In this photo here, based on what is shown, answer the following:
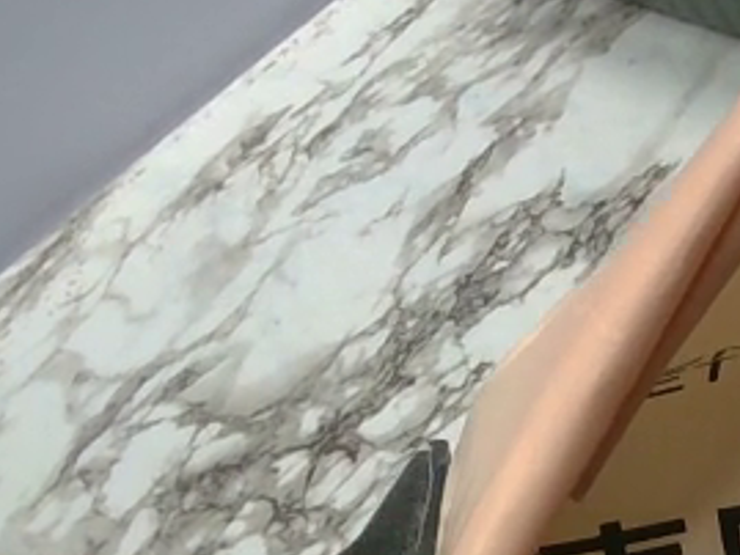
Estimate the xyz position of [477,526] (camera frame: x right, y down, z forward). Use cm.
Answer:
(0.9, 2.1, 9.0)

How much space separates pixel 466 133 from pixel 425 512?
468 mm

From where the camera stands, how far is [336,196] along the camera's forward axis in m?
0.60

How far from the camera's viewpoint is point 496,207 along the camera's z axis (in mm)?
524

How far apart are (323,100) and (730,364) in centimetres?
54.5

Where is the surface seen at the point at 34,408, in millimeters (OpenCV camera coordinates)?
(-186, 74, 627)

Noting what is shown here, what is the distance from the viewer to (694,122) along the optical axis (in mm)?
487

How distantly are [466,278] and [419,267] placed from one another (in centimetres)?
3.1

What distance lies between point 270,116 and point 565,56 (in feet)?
0.66

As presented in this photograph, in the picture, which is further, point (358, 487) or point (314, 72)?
point (314, 72)

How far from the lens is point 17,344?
0.68m

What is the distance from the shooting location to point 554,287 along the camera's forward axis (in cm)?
47.1

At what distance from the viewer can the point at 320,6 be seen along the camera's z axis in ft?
2.44

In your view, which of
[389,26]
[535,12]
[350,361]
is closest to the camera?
[350,361]

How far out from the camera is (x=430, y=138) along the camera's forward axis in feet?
1.92

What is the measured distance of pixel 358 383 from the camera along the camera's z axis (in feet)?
1.64

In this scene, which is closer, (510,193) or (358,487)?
(358,487)

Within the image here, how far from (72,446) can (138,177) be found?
208 millimetres

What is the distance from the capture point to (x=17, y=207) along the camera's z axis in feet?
2.44

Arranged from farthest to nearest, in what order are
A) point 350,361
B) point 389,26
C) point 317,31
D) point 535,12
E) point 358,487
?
1. point 317,31
2. point 389,26
3. point 535,12
4. point 350,361
5. point 358,487

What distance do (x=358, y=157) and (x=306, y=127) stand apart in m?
0.06

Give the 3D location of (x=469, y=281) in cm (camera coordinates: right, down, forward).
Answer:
(4.7, 0.2, 50.2)
